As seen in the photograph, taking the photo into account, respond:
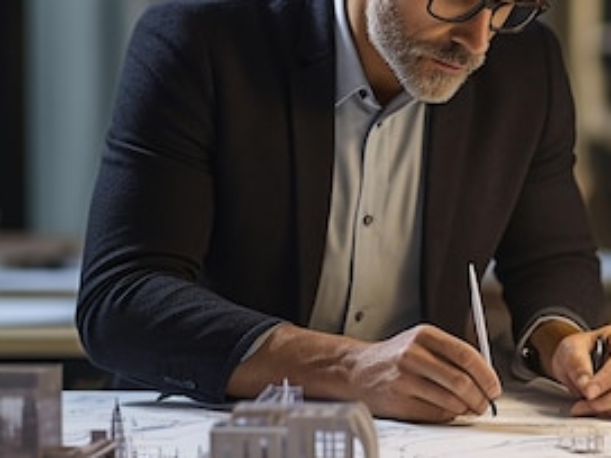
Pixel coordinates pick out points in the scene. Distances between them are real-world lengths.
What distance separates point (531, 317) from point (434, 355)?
650mm

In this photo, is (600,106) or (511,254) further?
(600,106)

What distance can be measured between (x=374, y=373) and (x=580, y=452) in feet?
1.10

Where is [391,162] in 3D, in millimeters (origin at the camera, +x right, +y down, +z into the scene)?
(150, -115, 3035)

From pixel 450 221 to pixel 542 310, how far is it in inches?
8.9

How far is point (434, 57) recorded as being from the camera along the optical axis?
2.77 meters

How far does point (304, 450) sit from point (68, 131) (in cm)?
723

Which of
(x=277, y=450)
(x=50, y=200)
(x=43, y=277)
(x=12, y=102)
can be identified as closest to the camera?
(x=277, y=450)

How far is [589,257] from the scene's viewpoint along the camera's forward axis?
323 cm

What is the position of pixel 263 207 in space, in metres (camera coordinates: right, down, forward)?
(-0.07, -0.04, 2.92)

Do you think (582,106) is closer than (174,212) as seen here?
No

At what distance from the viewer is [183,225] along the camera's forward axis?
2.81 m

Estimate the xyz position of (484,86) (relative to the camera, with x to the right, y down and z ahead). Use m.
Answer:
(0.32, -0.26, 3.14)

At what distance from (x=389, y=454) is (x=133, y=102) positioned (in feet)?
2.80

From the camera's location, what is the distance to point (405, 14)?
9.08 ft

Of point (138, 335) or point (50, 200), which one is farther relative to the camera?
point (50, 200)

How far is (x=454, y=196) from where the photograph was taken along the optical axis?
3035 millimetres

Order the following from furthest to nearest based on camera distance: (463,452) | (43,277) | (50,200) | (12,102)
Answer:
(50,200) → (12,102) → (43,277) → (463,452)

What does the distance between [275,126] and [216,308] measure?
0.41 meters

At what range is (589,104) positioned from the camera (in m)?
9.70

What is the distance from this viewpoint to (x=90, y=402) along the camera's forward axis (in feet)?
9.26

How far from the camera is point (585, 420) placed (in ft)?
8.48

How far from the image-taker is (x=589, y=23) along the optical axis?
31.8 feet
